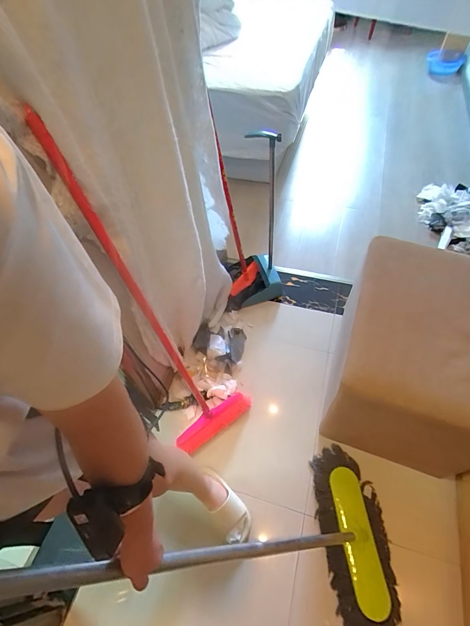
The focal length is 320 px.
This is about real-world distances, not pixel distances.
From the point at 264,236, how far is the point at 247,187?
1.663 feet

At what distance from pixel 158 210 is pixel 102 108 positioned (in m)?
0.310

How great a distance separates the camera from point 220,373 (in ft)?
4.258

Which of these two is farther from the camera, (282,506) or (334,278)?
(334,278)

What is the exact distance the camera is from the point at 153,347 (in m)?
1.024

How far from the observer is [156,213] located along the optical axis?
35.43 inches

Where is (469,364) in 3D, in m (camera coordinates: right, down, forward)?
(0.599, 0.131, 0.821)

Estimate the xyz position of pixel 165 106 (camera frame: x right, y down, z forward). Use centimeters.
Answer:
(-15.2, -45.5, 70.8)

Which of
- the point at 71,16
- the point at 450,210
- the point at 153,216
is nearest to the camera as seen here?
the point at 71,16

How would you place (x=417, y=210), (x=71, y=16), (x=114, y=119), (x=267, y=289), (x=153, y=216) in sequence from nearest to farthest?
1. (x=71, y=16)
2. (x=114, y=119)
3. (x=153, y=216)
4. (x=267, y=289)
5. (x=417, y=210)

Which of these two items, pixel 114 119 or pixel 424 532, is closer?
pixel 114 119

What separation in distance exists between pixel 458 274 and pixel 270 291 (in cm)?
72.0

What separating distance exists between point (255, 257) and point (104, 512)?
1.374 metres

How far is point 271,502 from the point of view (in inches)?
42.67

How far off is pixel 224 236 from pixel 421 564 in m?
1.309

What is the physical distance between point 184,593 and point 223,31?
258.4 cm

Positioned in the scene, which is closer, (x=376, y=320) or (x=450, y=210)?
(x=376, y=320)

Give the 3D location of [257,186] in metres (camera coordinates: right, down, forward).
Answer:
(0.142, -0.807, 2.050)

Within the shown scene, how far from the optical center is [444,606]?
920 mm

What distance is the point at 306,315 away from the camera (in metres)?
1.492

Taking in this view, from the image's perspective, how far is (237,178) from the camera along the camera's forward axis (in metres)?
2.111

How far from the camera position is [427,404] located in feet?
2.636

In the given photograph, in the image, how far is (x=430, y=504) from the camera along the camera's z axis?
3.412 feet
